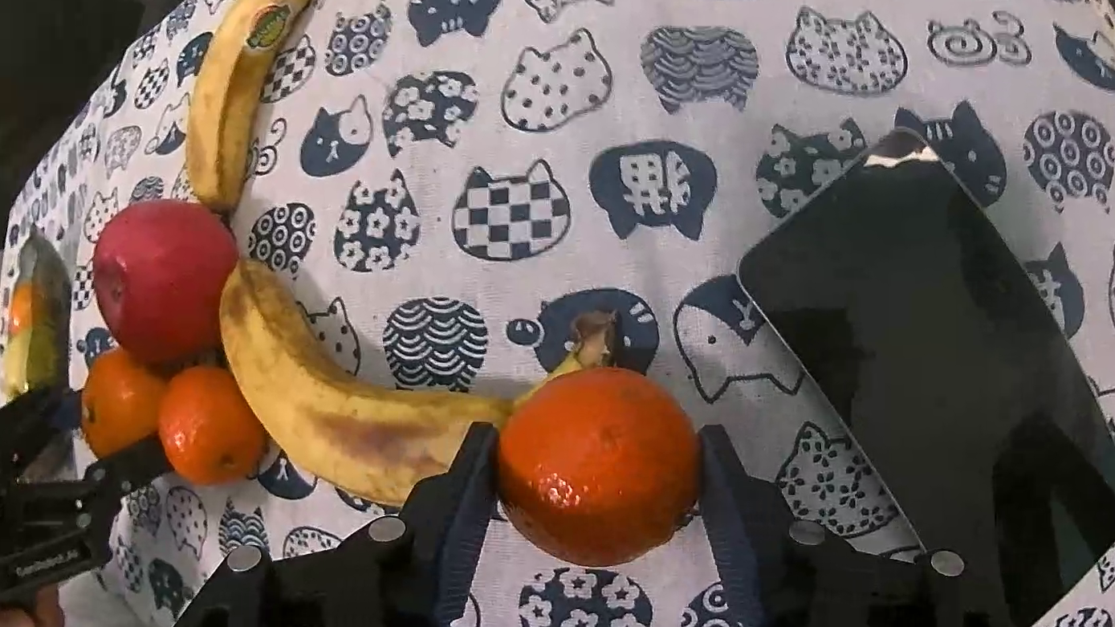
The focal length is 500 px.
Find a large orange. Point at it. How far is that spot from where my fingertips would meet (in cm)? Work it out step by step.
Where the fingertips would meet: pixel (598, 450), depth ~ 12.9 cm
Large orange: pixel (599, 459), depth ~ 9.9 cm
Ahead = object depth - fingertip depth = 9.9 - 12.9 = -3.0 cm
Right of the fingertips ~ 0.0 cm
Down from the fingertips ~ -0.7 cm
Total distance = sqrt(ahead**2 + right**2 + down**2) = sqrt((-3.0)**2 + 0.0**2 + (-0.7)**2) = 3.1 cm
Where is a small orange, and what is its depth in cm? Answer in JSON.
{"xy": [211, 433], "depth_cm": 13.8}
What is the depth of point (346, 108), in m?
0.177
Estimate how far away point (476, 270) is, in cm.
15.9
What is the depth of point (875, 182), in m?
0.123
